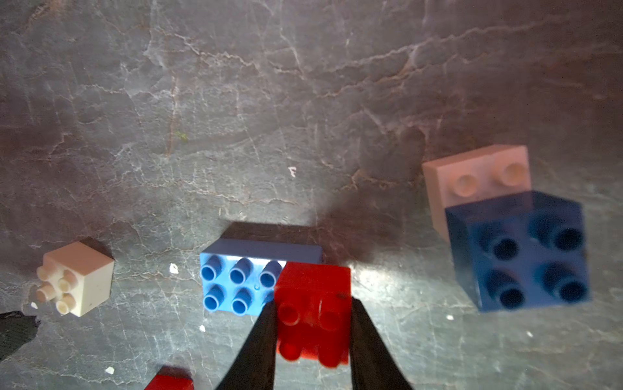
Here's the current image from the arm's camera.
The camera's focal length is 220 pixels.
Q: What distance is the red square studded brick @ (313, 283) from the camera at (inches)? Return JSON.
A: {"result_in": 3.6}
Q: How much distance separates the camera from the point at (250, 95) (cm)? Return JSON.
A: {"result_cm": 11.6}
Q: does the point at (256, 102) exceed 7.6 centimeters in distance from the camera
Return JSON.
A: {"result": true}
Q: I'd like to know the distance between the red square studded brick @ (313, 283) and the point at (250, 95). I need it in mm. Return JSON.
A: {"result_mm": 92}
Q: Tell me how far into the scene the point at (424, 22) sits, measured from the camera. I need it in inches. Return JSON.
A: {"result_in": 3.8}
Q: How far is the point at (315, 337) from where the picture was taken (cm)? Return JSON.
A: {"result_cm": 8.9}
